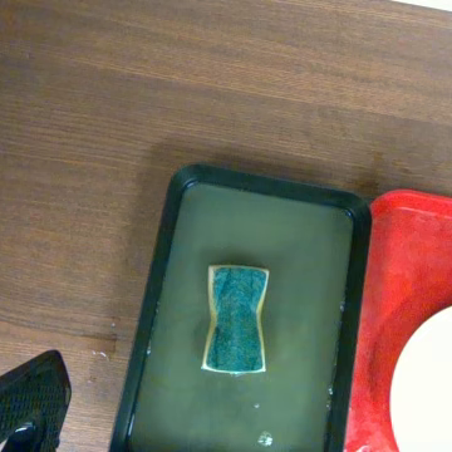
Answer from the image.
Do I correct left or right to get aligned with the sponge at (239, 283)?
left

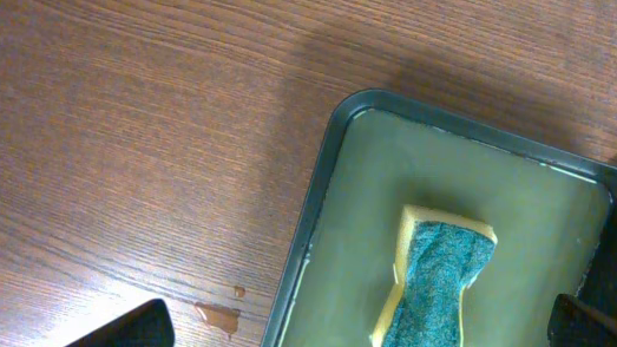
Do I correct left or right to get aligned with the sponge?
right

